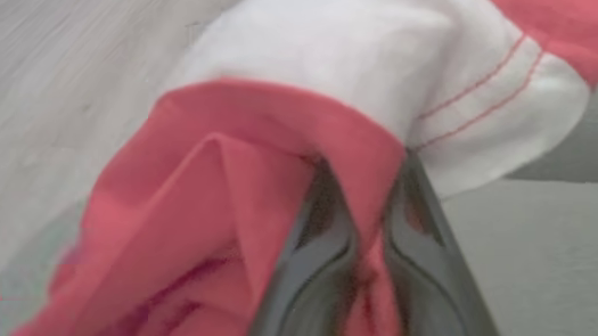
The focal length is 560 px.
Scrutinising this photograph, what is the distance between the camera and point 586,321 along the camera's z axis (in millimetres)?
265

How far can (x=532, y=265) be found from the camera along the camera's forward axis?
0.296 meters

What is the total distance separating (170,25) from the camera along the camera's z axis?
1.305 m

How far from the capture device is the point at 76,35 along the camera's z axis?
4.221 ft

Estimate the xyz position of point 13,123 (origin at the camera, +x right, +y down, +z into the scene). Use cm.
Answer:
(-50.7, -8.2, 105.1)

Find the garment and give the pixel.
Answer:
[367,33]

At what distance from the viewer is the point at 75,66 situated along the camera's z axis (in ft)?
3.904

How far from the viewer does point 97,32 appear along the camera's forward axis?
1.291 m

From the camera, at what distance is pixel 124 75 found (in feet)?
3.789

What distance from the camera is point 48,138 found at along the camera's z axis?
101.5cm
